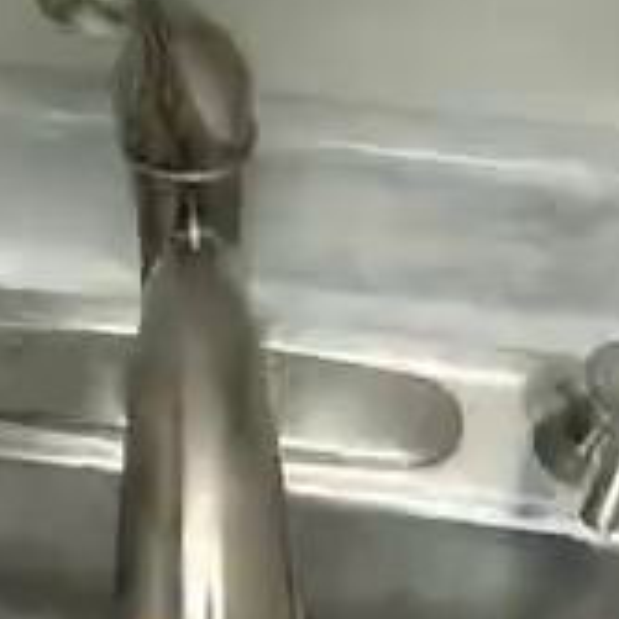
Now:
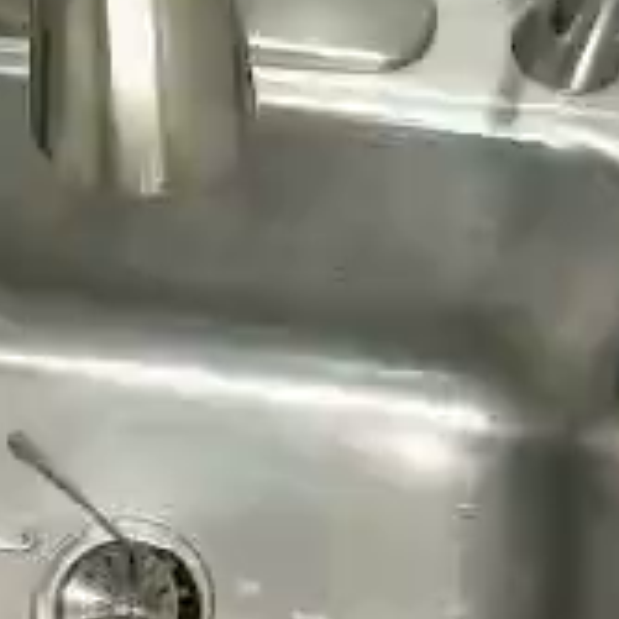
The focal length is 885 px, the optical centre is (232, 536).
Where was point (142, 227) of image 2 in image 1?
hidden
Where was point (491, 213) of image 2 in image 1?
[518, 581]
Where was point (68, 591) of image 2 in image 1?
out of view
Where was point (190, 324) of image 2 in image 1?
out of view
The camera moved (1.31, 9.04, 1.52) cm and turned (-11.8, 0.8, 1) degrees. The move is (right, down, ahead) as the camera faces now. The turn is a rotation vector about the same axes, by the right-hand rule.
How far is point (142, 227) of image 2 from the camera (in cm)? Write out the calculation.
Match in image 1: hidden, so can't triangulate
Depth by eye ≈ 49.4 cm
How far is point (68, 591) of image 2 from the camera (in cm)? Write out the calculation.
Match in image 1: out of view, so can't triangulate
Depth by eye ≈ 56.4 cm
